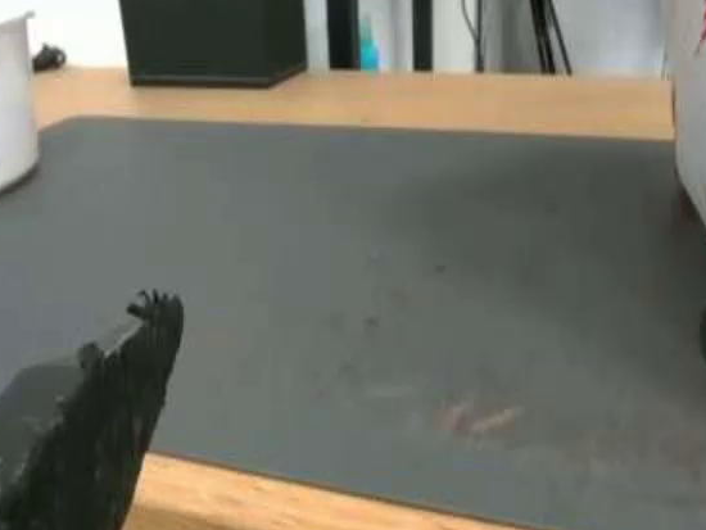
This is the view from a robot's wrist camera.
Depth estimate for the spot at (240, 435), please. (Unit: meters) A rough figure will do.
0.26 meters.
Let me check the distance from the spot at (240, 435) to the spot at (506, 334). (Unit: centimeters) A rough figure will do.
13 centimeters.
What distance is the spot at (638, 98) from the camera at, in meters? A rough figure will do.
0.64 meters.
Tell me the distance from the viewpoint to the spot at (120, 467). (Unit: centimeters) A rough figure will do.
10 centimeters.
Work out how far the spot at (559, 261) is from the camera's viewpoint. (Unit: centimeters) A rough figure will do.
35 centimeters.
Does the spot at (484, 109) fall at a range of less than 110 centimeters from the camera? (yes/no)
Yes.
